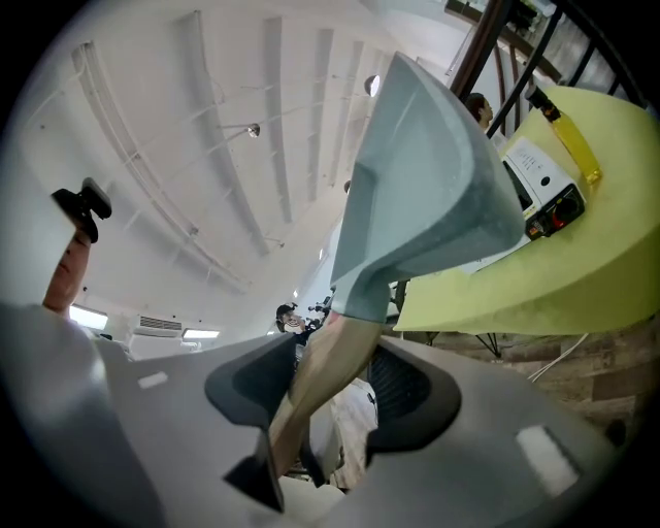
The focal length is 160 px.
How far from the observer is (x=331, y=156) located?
536.1 centimetres

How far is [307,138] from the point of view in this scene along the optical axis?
3947 mm

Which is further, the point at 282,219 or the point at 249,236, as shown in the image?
the point at 282,219

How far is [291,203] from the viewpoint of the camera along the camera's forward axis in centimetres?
504.8

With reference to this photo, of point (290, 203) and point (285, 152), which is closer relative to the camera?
point (285, 152)

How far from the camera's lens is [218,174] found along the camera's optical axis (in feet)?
7.134

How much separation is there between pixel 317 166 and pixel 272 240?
9.727 feet

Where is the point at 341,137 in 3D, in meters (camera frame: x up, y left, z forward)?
(4.397, -0.340, 4.881)

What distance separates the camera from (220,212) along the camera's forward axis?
2630mm

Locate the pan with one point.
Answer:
[423, 197]

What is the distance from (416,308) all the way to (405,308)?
90 millimetres

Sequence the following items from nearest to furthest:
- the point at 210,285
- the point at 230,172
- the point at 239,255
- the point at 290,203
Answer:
the point at 230,172
the point at 210,285
the point at 239,255
the point at 290,203

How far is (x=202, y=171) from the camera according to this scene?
186.6cm

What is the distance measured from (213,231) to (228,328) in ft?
9.945

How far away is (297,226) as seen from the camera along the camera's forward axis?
5.601m

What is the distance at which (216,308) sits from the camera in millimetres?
3390

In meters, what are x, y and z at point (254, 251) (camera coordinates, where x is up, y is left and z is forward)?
(0.182, 2.328, 4.325)

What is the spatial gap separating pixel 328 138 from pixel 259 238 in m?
4.007
